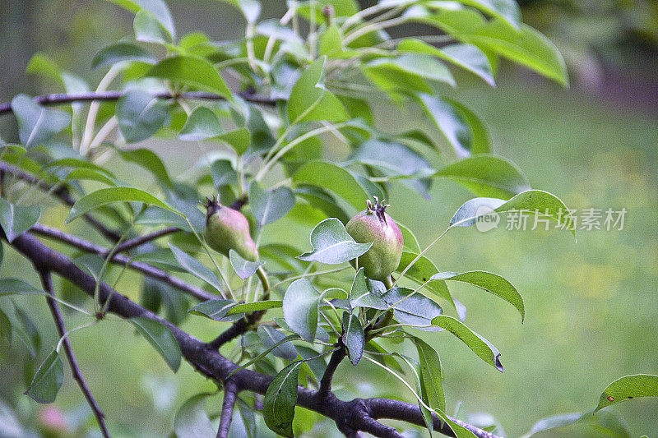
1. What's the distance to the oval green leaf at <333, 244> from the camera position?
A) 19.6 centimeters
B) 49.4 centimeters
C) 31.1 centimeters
C) 31.1 centimeters
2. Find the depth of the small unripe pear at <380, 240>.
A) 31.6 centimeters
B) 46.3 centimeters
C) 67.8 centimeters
A) 31.6 centimeters
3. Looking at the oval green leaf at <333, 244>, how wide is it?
2.2 centimeters
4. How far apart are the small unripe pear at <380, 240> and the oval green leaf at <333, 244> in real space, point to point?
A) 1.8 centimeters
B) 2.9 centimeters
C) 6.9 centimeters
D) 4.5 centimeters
A) 1.8 centimeters
